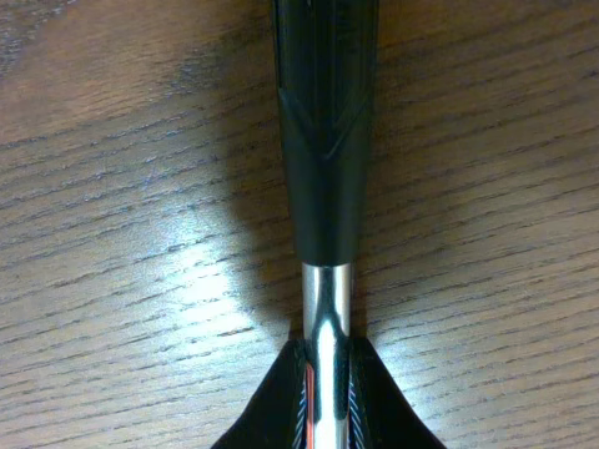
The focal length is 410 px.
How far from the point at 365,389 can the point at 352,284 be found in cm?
2.1

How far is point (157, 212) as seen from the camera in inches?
3.19

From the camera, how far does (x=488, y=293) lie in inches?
3.25

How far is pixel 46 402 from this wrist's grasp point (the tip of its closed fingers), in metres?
0.07

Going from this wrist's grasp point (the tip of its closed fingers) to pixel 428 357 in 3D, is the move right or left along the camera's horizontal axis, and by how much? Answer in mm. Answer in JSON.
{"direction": "right", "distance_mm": 24}

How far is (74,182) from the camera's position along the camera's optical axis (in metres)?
0.08

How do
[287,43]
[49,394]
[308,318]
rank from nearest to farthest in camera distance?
[287,43] → [308,318] → [49,394]

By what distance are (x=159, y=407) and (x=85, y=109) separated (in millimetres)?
72

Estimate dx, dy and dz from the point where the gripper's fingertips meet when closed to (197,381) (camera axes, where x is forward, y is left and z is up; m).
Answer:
(0.004, 0.030, -0.003)

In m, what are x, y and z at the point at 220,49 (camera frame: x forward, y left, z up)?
(0.068, 0.013, 0.029)

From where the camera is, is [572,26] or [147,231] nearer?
[572,26]

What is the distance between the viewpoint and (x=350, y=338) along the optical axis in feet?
0.29

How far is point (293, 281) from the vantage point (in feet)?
0.28

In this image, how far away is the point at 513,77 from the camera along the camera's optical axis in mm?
66

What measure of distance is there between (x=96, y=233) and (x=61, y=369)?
40 mm

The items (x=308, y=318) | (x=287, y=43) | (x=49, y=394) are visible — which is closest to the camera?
(x=287, y=43)

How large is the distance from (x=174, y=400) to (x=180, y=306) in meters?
0.03

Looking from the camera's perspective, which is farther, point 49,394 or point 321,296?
point 49,394

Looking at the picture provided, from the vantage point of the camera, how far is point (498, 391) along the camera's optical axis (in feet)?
0.30

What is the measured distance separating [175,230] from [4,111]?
36 mm

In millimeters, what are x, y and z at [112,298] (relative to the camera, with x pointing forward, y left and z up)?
(91, 40, -16)

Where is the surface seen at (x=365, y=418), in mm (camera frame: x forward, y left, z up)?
(62, -10, -30)

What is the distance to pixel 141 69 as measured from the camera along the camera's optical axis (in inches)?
2.77

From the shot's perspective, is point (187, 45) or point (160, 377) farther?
point (160, 377)

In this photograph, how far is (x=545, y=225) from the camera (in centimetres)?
7.5
